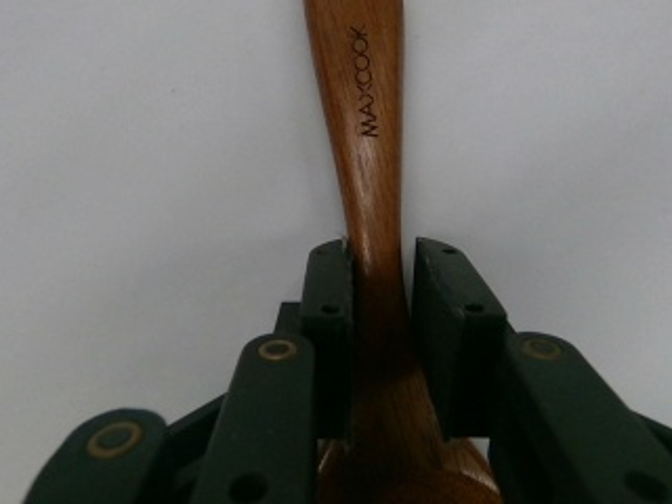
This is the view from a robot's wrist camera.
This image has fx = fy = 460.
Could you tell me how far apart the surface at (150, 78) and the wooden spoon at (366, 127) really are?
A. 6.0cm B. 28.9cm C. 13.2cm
A
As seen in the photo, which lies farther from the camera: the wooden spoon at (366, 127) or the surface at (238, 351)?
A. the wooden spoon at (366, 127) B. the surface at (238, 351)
B
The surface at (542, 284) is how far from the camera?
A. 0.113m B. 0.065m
A
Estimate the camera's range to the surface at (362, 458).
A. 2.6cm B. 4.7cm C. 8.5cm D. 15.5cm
C
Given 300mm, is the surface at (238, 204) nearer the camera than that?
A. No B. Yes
B
